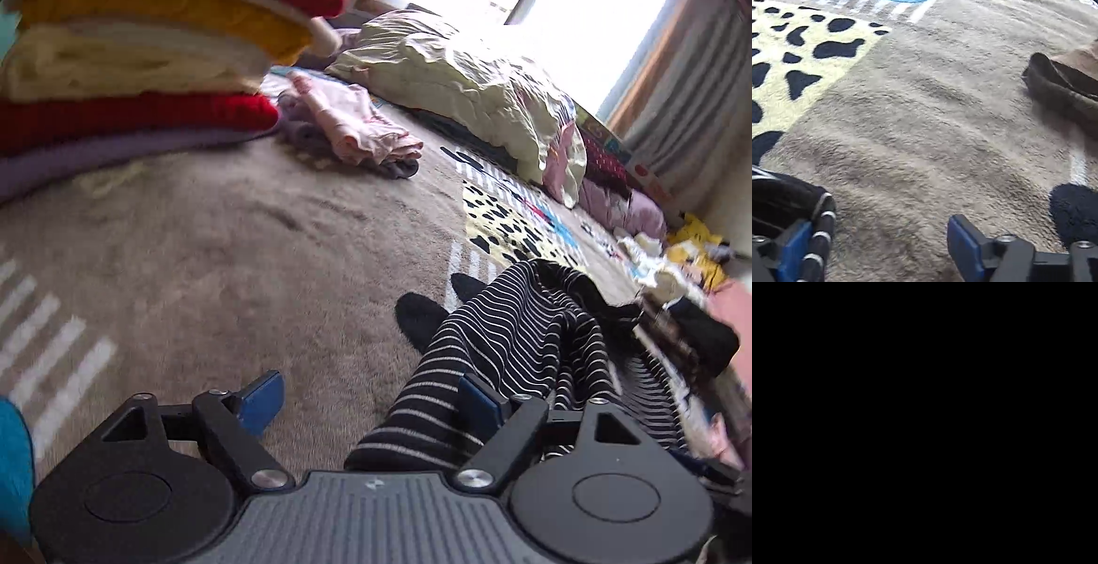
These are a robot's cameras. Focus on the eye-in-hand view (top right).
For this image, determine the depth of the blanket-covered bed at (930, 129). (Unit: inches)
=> Roughly 9.3 inches from the viewpoint.
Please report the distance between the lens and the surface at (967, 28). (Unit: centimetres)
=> Around 36.5 centimetres.
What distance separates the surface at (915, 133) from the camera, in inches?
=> 9.1 inches, roughly.
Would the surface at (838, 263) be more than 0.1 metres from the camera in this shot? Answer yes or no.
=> Yes
